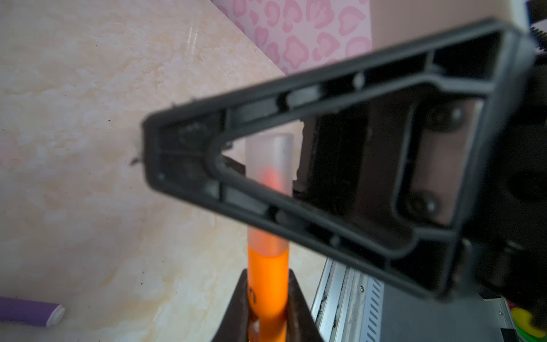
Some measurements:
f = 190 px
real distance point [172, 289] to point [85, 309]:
7.7 cm
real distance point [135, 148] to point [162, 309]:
20.2 cm
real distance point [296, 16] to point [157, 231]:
63.7 cm
